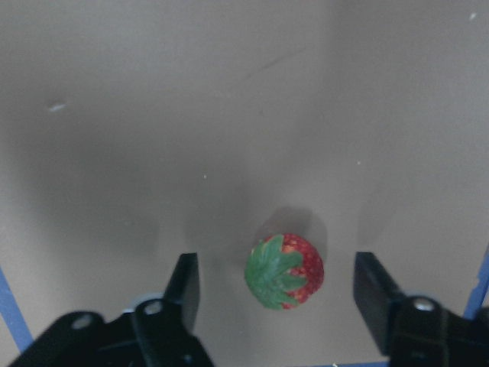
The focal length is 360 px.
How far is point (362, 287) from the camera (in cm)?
14.1
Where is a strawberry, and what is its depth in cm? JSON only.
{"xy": [284, 273], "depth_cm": 14.1}
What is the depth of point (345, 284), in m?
0.178
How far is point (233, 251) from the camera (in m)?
0.165
